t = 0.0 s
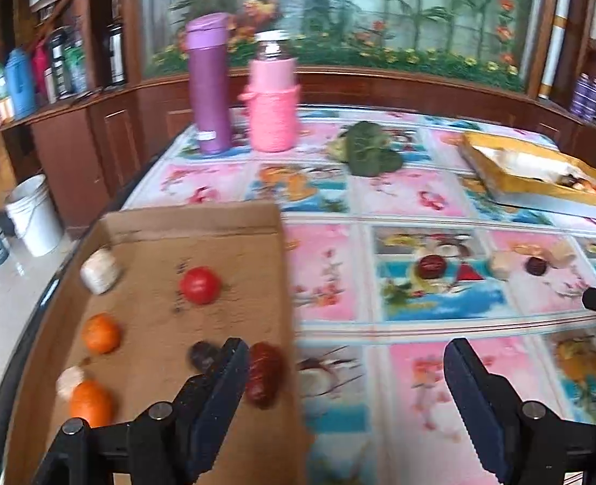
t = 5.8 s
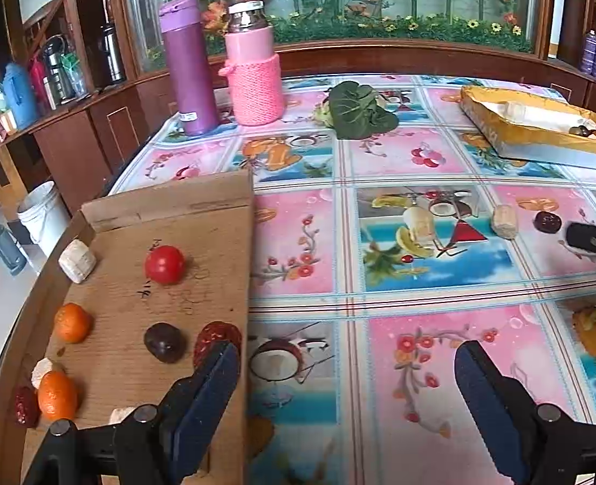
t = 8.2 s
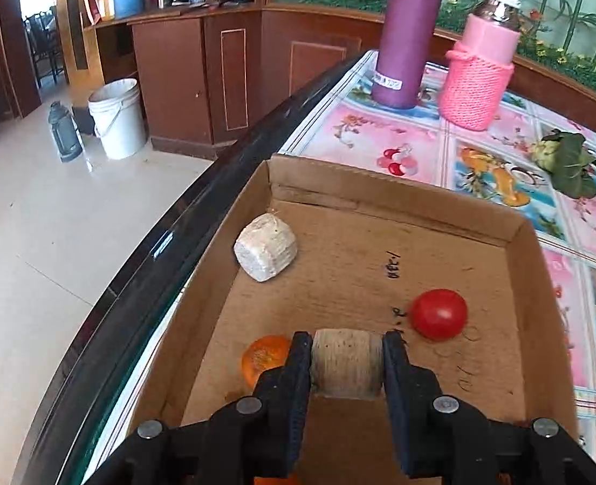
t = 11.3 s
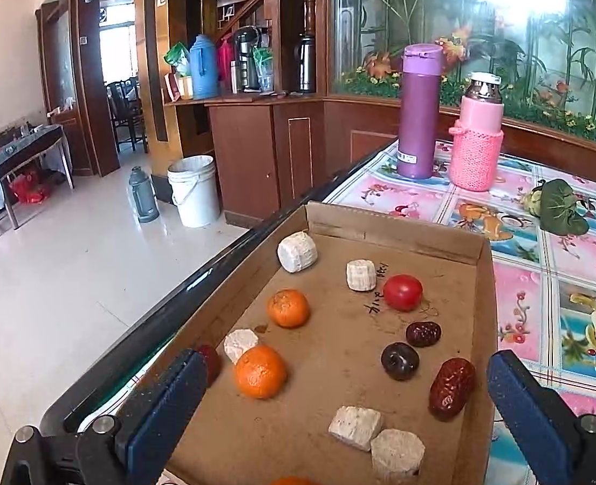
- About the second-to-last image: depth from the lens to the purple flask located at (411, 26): 0.31 m.
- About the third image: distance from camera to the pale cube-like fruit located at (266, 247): 0.19 m.
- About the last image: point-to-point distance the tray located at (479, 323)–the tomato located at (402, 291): 0.07 m.
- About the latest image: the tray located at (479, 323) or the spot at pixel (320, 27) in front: The tray located at (479, 323).
